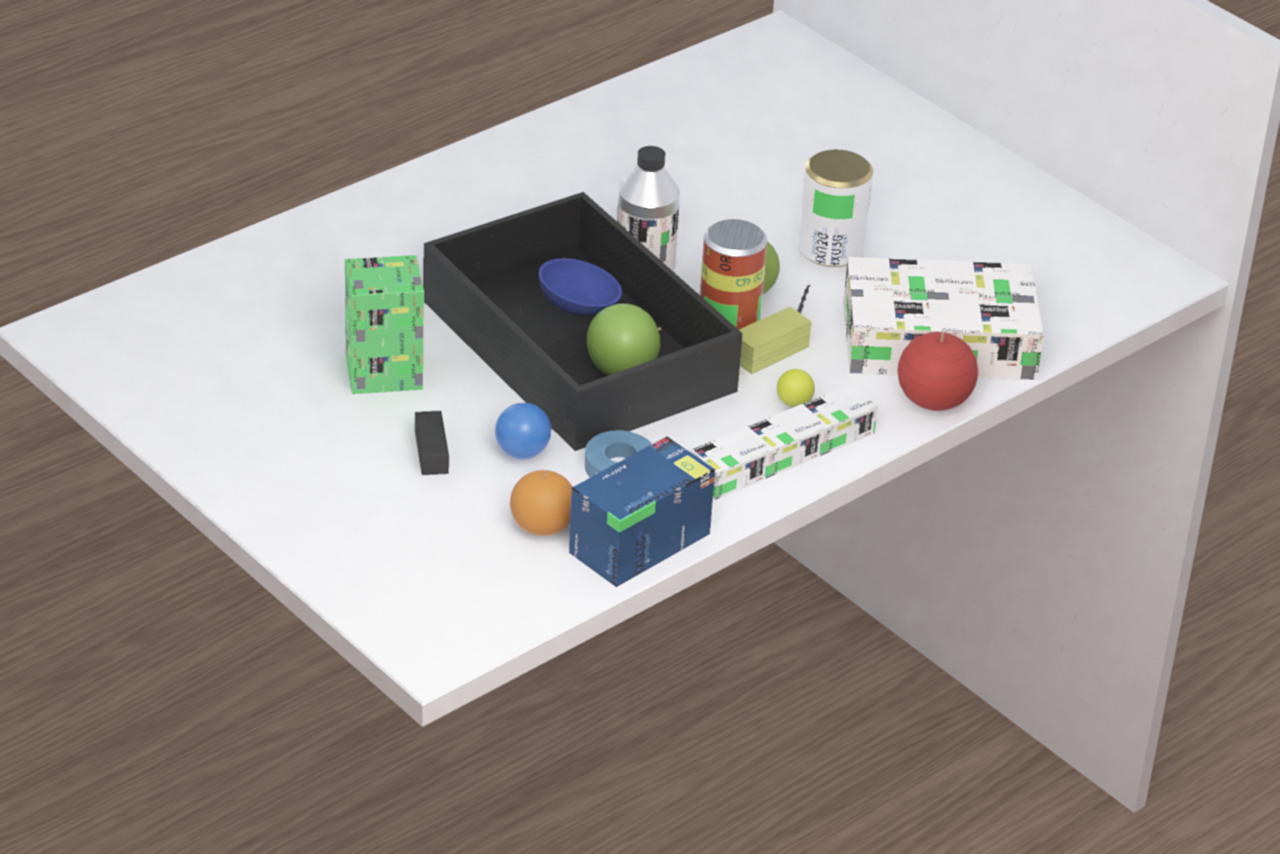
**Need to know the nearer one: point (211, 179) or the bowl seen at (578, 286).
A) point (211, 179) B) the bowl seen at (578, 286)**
B) the bowl seen at (578, 286)

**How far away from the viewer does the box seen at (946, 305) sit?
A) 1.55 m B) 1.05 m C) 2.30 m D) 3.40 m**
D) 3.40 m

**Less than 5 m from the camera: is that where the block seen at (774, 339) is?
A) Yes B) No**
A) Yes

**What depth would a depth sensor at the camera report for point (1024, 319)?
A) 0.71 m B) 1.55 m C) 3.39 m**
C) 3.39 m

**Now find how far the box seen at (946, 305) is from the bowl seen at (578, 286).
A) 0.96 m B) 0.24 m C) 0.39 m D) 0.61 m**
C) 0.39 m

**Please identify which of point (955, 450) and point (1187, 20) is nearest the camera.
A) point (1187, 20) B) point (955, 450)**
A) point (1187, 20)

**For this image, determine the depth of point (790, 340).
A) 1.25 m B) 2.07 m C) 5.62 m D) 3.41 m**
D) 3.41 m

